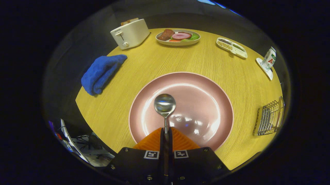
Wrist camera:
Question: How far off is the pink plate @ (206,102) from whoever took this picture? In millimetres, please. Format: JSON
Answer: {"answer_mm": 152}

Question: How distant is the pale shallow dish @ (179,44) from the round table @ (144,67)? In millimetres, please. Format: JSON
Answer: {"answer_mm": 153}

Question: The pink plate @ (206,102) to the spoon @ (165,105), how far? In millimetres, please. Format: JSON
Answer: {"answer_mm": 80}

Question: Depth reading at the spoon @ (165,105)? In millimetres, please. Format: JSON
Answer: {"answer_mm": 153}

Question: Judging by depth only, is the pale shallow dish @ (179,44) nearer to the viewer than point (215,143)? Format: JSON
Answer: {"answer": false}

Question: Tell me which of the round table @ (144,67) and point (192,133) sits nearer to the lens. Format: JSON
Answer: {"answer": "point (192,133)"}

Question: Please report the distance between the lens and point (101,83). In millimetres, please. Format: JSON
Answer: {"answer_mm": 190}

